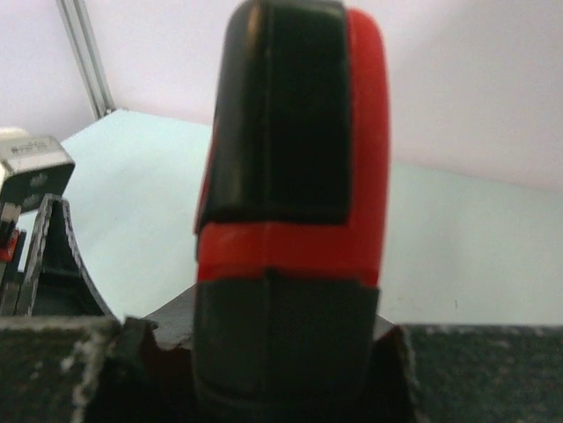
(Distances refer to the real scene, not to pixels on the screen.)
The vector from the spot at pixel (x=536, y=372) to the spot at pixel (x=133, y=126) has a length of 0.720 metres.
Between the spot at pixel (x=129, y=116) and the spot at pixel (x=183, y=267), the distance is 0.421 metres.
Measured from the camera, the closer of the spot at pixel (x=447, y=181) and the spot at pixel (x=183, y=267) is the spot at pixel (x=183, y=267).
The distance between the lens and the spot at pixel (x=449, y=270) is 0.404 metres.
